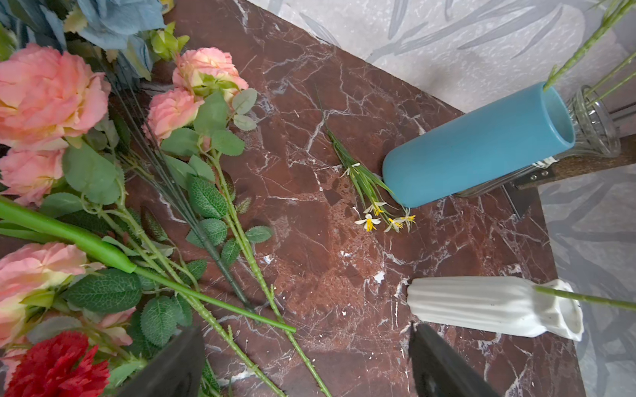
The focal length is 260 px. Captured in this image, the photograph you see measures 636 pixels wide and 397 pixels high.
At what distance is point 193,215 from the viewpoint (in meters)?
0.255

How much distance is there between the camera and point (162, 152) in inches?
9.69

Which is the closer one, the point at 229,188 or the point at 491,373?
the point at 229,188

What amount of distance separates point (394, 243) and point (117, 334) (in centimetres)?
35.8

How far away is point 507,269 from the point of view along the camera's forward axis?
55.5cm

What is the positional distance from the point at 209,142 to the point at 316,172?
0.156m

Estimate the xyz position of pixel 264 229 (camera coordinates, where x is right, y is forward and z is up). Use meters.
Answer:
(-0.065, 0.302, -0.034)

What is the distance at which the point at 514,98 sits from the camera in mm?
287

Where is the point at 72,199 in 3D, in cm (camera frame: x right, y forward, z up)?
(-19.7, 19.6, -0.1)

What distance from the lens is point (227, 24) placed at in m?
0.360

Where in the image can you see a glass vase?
(596, 124)

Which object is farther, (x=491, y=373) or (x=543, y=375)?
(x=543, y=375)

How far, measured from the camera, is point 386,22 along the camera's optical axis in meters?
0.448

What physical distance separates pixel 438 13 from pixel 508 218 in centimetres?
44.2

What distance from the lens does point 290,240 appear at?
0.329m

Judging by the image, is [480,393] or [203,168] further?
[203,168]

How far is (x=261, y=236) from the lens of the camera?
0.992 feet

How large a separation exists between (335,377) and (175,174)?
289 mm
